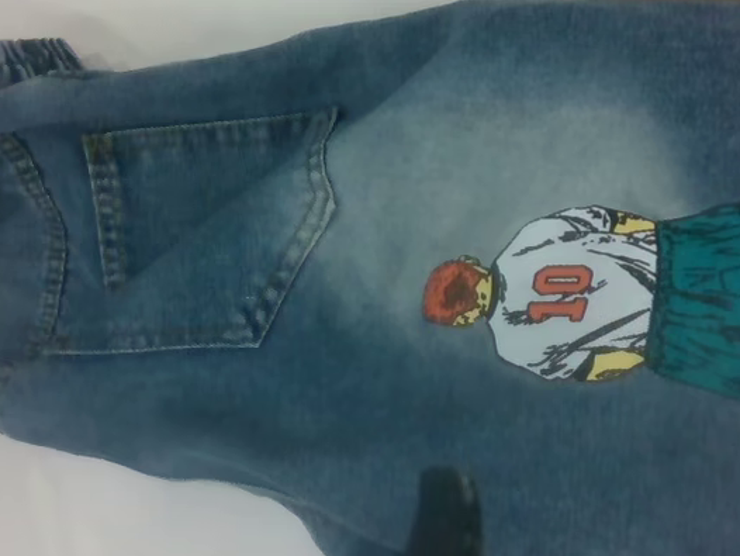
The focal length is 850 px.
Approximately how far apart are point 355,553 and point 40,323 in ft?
0.594

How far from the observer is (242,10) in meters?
0.431

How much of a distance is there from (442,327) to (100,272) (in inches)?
6.50

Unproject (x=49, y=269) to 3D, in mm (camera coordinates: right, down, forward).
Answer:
(-146, -4, 392)

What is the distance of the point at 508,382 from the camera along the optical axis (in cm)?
28.0

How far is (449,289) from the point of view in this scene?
0.976ft

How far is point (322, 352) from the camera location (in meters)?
0.311

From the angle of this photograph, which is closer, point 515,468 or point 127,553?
point 515,468

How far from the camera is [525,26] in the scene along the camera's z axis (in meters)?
0.309

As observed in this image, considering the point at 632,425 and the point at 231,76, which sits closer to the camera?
the point at 632,425

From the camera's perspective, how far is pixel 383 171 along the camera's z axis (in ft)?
1.011

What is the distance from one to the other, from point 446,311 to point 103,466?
188 mm

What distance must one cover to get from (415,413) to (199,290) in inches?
3.78

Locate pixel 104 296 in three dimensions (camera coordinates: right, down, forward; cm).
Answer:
(-11.6, 0.8, 37.5)

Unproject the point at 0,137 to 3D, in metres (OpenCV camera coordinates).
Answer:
(-0.156, -0.059, 0.364)

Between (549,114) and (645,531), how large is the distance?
13.9cm

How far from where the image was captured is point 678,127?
0.278 metres

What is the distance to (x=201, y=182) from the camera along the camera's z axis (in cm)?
36.3

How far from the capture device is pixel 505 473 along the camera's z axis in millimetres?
278

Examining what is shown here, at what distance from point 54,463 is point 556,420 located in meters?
0.250
